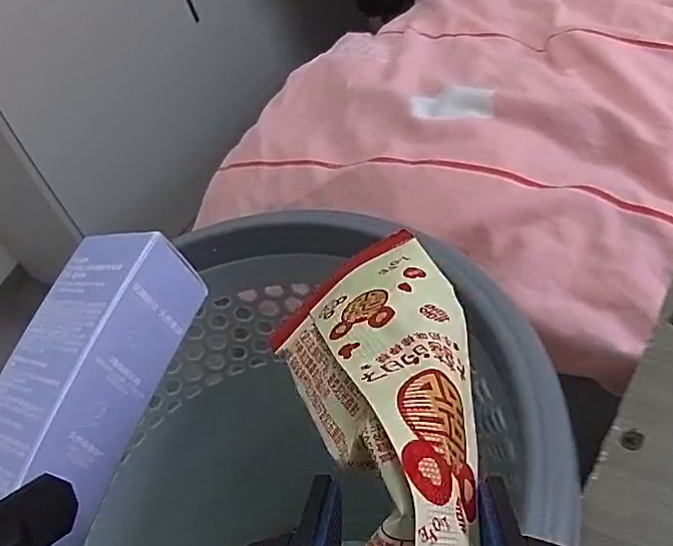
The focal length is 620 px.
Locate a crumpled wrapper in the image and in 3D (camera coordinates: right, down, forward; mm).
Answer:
[408, 461], at (12, 33, 105)

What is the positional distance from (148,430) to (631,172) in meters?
0.355

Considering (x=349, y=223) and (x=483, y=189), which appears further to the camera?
(x=483, y=189)

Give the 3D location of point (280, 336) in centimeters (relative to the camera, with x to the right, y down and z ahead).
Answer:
(-1.4, 1.6, 15.7)

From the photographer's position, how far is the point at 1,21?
964mm

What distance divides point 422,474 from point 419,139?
0.401m

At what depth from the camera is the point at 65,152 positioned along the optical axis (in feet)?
3.784

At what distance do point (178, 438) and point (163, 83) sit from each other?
1139 mm

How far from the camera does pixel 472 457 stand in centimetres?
11.2

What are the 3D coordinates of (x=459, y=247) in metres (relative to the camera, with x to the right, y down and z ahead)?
(0.081, -0.017, 0.401)

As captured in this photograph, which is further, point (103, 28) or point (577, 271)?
point (103, 28)

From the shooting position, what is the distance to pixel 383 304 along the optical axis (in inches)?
5.42

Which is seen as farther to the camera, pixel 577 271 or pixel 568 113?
pixel 568 113

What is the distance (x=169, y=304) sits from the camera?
0.193 meters

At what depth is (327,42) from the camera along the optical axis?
1690 millimetres

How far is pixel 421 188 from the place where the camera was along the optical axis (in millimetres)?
437

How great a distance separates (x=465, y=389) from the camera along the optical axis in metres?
0.123

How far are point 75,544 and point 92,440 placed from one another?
35 mm
